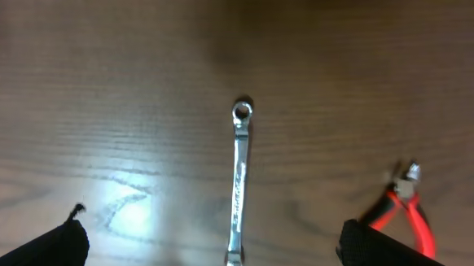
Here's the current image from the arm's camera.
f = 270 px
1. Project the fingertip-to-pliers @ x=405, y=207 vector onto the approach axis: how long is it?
About 11.4 centimetres along the axis.
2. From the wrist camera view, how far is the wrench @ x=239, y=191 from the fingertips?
I'd put it at 13.1 centimetres.
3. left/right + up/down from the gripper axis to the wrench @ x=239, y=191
Shift 2.3 centimetres right and 5.7 centimetres down.
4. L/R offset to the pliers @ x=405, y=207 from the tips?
Best guess: 16.8 centimetres right.
